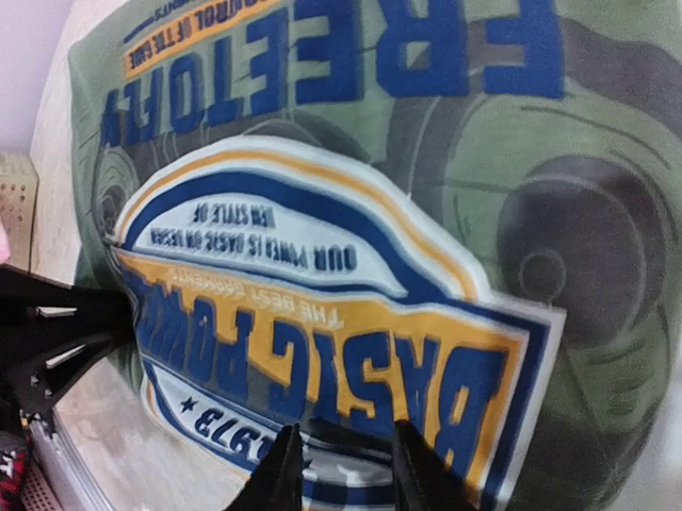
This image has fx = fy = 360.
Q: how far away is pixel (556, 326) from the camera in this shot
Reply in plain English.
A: 63 millimetres from the camera.
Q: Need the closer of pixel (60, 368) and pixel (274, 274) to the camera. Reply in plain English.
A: pixel (274, 274)
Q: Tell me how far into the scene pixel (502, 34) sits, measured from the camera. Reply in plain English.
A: Approximately 64 millimetres.
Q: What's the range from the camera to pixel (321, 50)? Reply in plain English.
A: The depth is 87 millimetres.
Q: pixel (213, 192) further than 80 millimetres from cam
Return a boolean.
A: True
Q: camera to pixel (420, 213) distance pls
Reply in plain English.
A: Estimated at 77 millimetres.
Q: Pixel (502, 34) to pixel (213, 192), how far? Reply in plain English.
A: My estimate is 92 millimetres.
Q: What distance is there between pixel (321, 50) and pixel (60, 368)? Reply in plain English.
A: They're about 203 millimetres apart.
